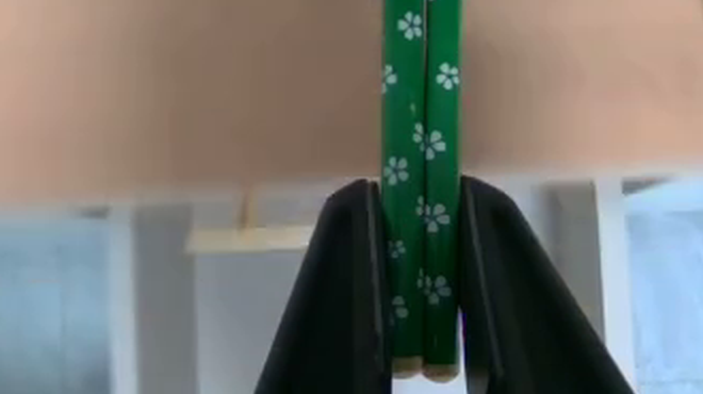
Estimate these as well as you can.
Please compute the straight-line distance between pixel (x=199, y=86) and the green-ended chopsticks near (x=424, y=28). Give it in millimetres. A rough figure will do. Write numbers in words.
One hundred seventeen millimetres.
Find the depth of the green-ended chopsticks near (x=424, y=28). Give it in millimetres. A rough figure will do. Write numbers in words.
One hundred twenty-three millimetres.
Can you tell how far pixel (x=222, y=329) is from the camera? Give it in millimetres. A rough figure will do. Write numbers in words.
Six hundred thirty-nine millimetres.
Determine the distance from pixel (x=188, y=116) to pixel (x=567, y=33). Give it in millimetres. A rough figure will do. Write numbers in words.
One hundred twenty-one millimetres.
I'd like the distance from the camera to pixel (x=567, y=33). Give it in millimetres. A rough figure will do. Write numbers in words.
Two hundred fourteen millimetres.
